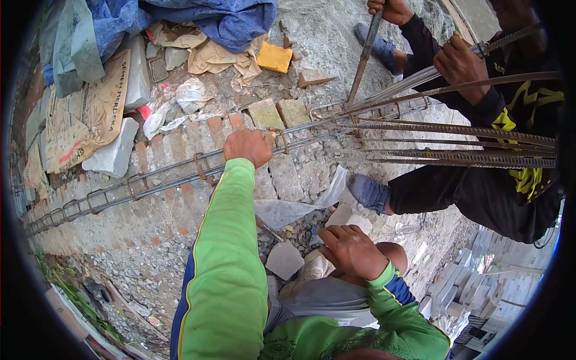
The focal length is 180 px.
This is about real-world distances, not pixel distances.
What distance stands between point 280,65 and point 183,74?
0.34 m

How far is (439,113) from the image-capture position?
77.2 centimetres

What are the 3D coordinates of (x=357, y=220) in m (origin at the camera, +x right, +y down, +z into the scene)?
(0.241, 0.239, 0.575)

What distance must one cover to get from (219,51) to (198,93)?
0.536ft

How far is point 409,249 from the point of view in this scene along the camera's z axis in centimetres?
77.7

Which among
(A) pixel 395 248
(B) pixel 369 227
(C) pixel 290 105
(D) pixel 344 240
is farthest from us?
(B) pixel 369 227

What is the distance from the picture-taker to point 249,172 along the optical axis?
1.139 feet

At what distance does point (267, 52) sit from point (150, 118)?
0.42 meters

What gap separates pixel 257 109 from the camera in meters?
0.54

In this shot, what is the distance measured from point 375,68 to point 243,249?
74.0 cm

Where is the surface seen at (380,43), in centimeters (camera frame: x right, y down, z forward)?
(36.8, -43.0, 57.1)

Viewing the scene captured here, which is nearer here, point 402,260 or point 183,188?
point 402,260

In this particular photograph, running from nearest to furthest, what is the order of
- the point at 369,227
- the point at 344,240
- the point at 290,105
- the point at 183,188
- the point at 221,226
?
the point at 221,226 < the point at 344,240 < the point at 183,188 < the point at 290,105 < the point at 369,227

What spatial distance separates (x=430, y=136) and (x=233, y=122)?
92.6cm

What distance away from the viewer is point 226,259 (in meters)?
0.17

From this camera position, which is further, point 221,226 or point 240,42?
point 240,42

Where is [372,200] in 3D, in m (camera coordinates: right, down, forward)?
(0.308, 0.181, 0.607)

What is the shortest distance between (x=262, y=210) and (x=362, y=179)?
14.13 inches

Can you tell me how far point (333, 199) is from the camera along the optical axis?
1.987ft

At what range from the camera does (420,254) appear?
0.80 m

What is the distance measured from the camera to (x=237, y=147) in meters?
0.40

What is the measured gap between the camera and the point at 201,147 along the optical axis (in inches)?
19.31

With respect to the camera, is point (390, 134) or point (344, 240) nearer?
point (344, 240)
